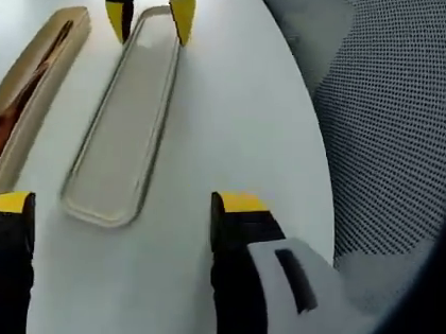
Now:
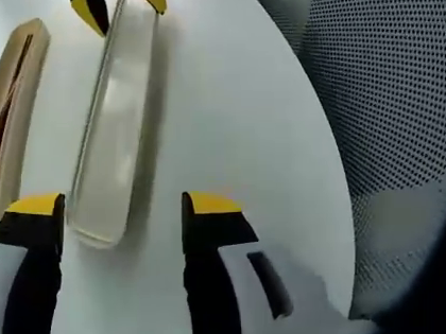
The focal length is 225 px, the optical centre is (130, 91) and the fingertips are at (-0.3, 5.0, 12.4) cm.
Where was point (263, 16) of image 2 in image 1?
[290, 64]
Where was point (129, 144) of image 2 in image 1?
[138, 143]
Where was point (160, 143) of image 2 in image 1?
[162, 151]
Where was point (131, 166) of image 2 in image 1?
[146, 162]
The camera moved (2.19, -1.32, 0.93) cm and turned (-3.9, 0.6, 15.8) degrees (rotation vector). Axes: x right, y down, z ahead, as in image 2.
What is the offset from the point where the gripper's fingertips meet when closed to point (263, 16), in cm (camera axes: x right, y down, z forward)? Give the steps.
Match in image 1: (290, 64)
Lens distortion: too large to triangulate
Estimated depth: about 17.9 cm
Right of the camera: about 12.8 cm
Down from the camera: about -7.2 cm
From the fingertips = (right, down, depth) - fingertips = (12.8, -7.2, 17.9) - (-0.3, 5.0, 12.4) = (13.1, -12.2, 5.5) cm
Between the fingers? no
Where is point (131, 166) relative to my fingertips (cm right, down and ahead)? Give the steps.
Match in image 1: (146, 162)
Lens distortion: too large to triangulate
Estimated depth: about 14.1 cm
Right of the camera = (x - centre x) * depth / focal length = (131 - 130) * 14.1 / 225 = 0.1 cm
Down from the camera = (y - centre y) * depth / focal length = (166 - 91) * 14.1 / 225 = 4.7 cm
From the fingertips = (right, down, depth) - fingertips = (0.1, 4.7, 14.1) - (-0.3, 5.0, 12.4) = (0.4, -0.3, 1.7) cm
Between the fingers? no
